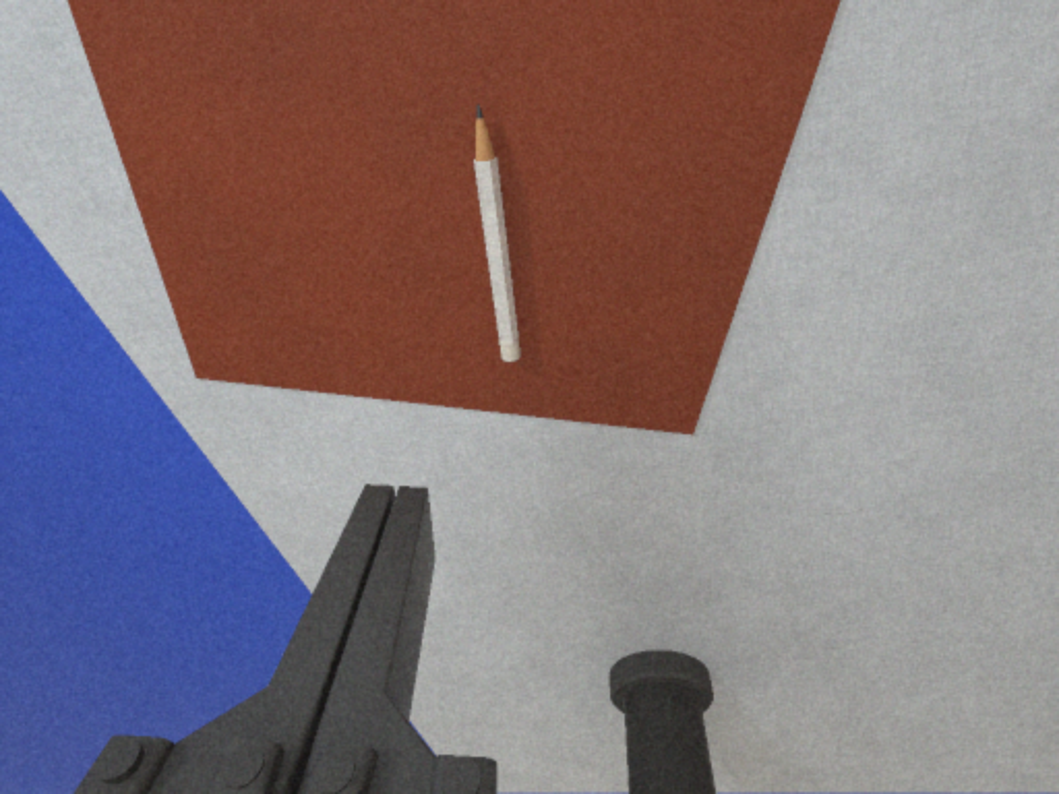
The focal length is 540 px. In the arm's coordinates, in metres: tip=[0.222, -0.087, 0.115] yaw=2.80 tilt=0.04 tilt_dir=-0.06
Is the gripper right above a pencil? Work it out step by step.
Pencil: at (495, 240)
Spot straight below the gripper: (503, 236)
Offset right in the image ~ -0.003 m
Offset up in the image ~ -0.002 m
Image right, in the arm's axes = (cos(yaw), sin(yaw)) = (cos(2.80), sin(2.80)) = (-0.942, 0.335)
Image up, in the arm's axes = (-sin(yaw), cos(yaw)) = (-0.335, -0.942)
Move = offset right * image right + offset up * image up = -0.003 * (-0.942, 0.335) + (-0.002) * (-0.335, -0.942) = (0.003, 0.001) m
New position = tip + move = (0.222, -0.087) + (0.003, 0.001) = (0.225, -0.086) m
Distance to move = sqrt(0.003**2 + 0.001**2) = 0.003 m
Lined up (within 0.02 m)? 0.003 < 0.02, so yes
